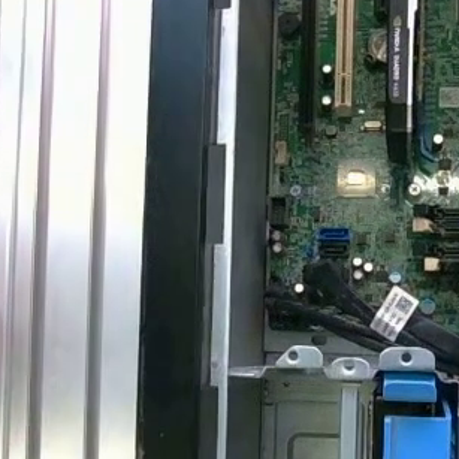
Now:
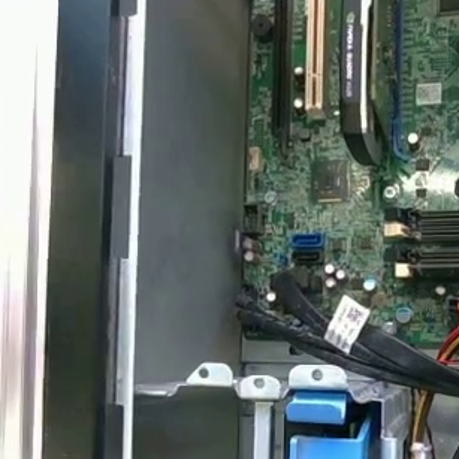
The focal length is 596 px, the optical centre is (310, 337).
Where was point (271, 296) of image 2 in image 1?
[299, 288]
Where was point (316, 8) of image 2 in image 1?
[345, 9]
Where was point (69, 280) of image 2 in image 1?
[165, 264]
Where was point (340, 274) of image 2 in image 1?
[367, 266]
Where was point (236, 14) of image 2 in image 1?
[264, 9]
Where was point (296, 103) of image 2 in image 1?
[324, 101]
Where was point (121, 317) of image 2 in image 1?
[215, 302]
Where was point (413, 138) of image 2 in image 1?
[438, 139]
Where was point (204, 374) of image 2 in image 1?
[293, 356]
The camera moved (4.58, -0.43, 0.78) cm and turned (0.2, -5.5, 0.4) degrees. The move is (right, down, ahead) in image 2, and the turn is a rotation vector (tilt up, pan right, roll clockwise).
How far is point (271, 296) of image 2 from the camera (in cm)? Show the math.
Match in image 1: (299, 288)
Lens distortion: small
Without the rotation = (299, 288) rotated by (-0.2, 5.5, -0.4) degrees = (356, 290)
Parallax in x = 356 - 271 = 85 px
Pixels from centre = 356 - 310 = 46 px
Depth = (focal length × move right - pixels from centre × move ahead) / parallax = (596 × 4.58 - 46 × 0.78) / 85 = (2729.68 - 35.88) / 85 = 2693.8 / 85 = 31.7 cm
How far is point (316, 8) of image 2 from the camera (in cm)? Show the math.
Match in image 1: (345, 9)
Lens distortion: small
Without the rotation = (345, 9) rotated by (-0.2, 5.5, -0.4) degrees = (400, 8)
Parallax in x = 400 - 316 = 84 px
Pixels from centre = 400 - 310 = 90 px
Depth = (focal length × move right - pixels from centre × move ahead) / parallax = (596 × 4.58 - 90 × 0.78) / 84 = (2729.68 - 70.2) / 84 = 2659.48 / 84 = 31.7 cm
